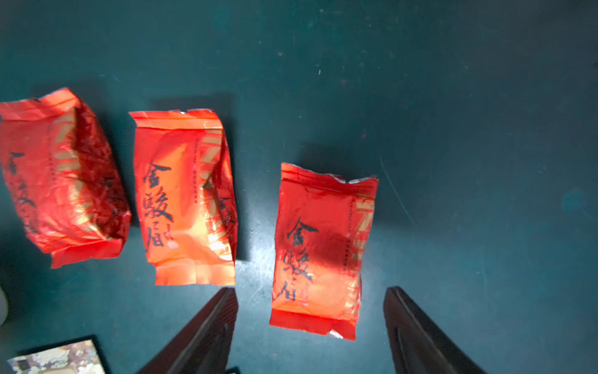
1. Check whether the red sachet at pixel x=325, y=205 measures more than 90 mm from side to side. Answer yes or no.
no
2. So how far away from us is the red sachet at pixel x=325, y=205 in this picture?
119 mm
